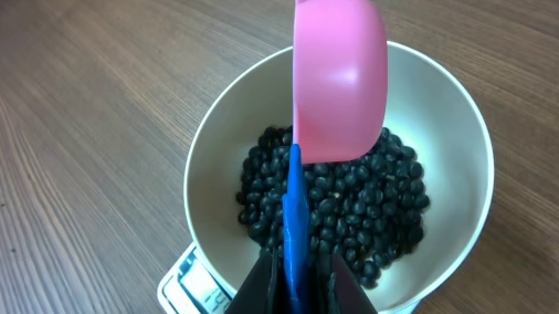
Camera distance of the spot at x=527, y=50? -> 0.289 meters.
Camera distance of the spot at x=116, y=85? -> 0.430 meters.
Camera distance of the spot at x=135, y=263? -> 0.321 meters.
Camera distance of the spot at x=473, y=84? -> 0.291 meters.
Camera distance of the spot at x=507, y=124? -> 0.268 meters.
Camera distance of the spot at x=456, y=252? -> 0.160 meters.
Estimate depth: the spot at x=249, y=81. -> 0.239 meters.
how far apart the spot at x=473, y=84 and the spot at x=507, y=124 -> 0.045 meters.
